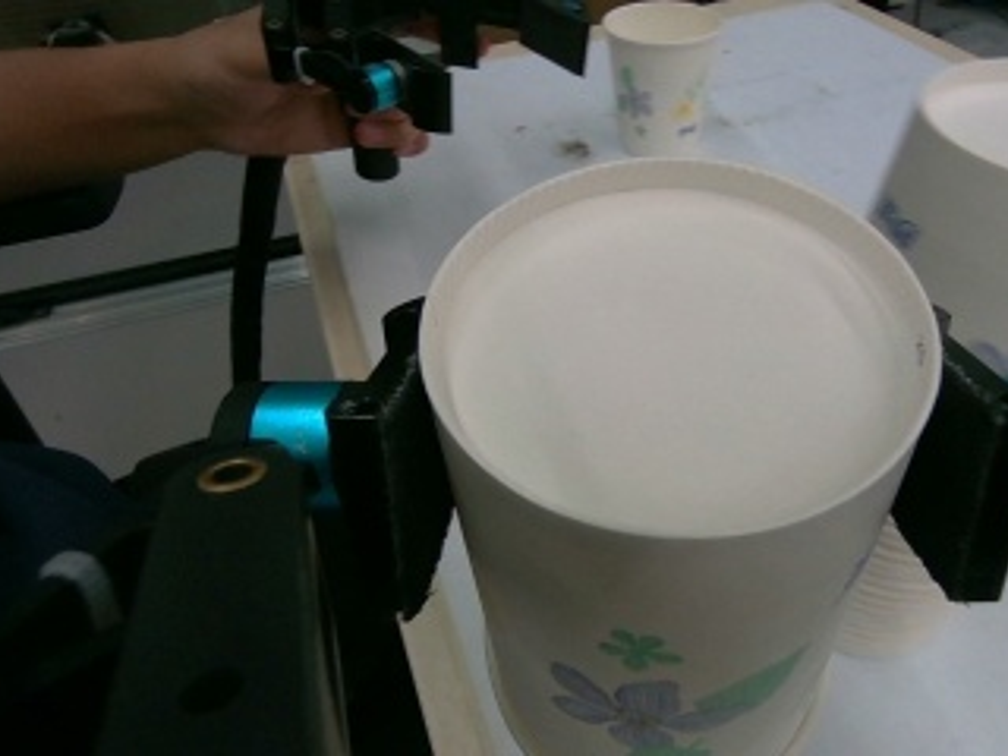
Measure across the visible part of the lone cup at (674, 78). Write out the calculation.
Physical span ≈ 5.6 cm
Endpoints: (615, 78), (707, 78)
Apparent span = 707 − 615 = 92 px
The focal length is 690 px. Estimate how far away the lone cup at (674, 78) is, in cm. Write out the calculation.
Depth = focal length × physical span / apparent span = 690 × 5.6 / 92 = 42.0 cm
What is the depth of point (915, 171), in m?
0.134
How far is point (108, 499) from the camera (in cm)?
35.7
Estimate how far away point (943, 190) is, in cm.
12.7
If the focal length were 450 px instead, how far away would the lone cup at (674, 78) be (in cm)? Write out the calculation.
Depth = focal length × physical span / apparent span = 450 × 5.6 / 92 = 27.4 cm
